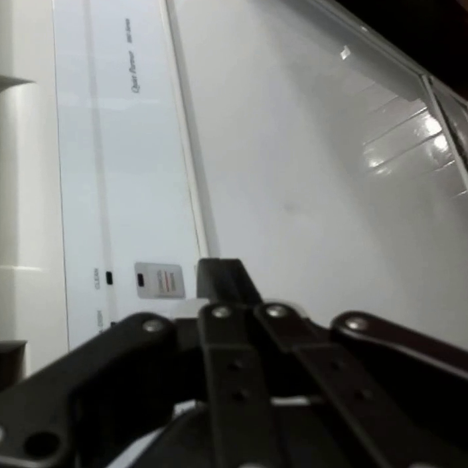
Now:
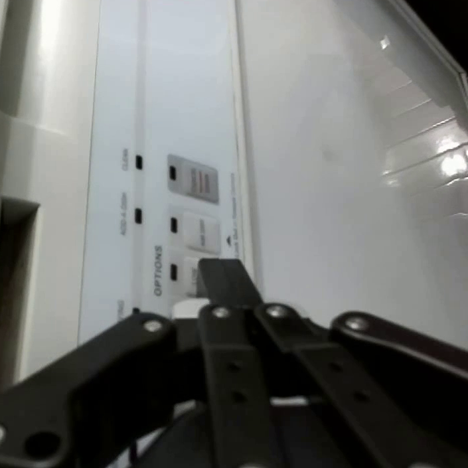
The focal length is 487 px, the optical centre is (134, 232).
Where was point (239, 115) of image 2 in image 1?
[196, 205]
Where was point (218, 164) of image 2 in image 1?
[181, 260]
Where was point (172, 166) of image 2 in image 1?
[139, 273]
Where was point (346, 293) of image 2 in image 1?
hidden
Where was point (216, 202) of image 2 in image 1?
[182, 296]
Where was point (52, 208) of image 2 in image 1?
[37, 341]
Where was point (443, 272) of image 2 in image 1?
[417, 287]
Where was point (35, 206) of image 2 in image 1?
[23, 342]
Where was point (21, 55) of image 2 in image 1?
out of view
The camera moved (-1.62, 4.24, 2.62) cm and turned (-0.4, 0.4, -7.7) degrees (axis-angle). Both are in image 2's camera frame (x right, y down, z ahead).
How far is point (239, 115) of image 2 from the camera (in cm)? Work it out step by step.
Match in image 1: (196, 205)
Lens distortion: small
With the camera's turn undone = (196, 205) rotated by (0.4, -0.4, 7.7) degrees = (196, 210)
Disparity in y = 210 - 115 = 95 px
Pixels from centre = 210 - 232 = -22 px
Depth = (focal length * move down - pixels from centre * move ahead) / disparity = (487 * 4.24 - (-22) * 2.62) / 95 = (2064.88 - (-57.64)) / 95 = 2122.52 / 95 = 22.3 cm
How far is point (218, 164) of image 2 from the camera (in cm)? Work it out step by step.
Match in image 1: (181, 260)
Lens distortion: small
With the camera's turn undone = (181, 260) rotated by (0.4, -0.4, 7.7) degrees = (174, 262)
Disparity in y = 262 - 164 = 98 px
Pixels from centre = 262 - 232 = 30 px
Depth = (focal length * move down - pixels from centre * move ahead) / disparity = (487 * 4.24 - 30 * 2.62) / 98 = (2064.88 - 78.6) / 98 = 1986.28 / 98 = 20.3 cm
